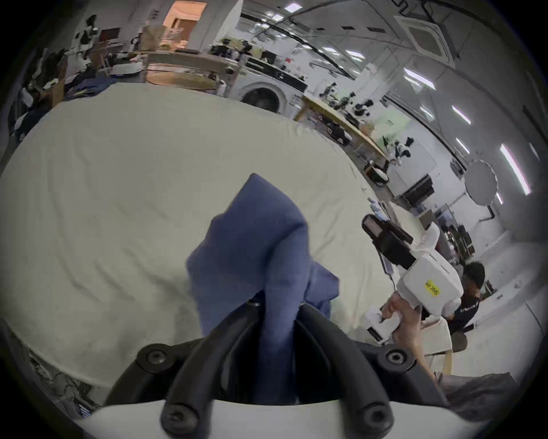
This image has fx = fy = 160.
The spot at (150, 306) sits 16.4 centimetres from the camera.
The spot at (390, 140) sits 319.0 centimetres from the camera.
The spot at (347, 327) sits 30.0 centimetres from the camera.
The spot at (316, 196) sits 52.5 centimetres from the camera.
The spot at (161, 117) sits 38.0 centimetres from the camera.
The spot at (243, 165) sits 43.2 centimetres from the camera.
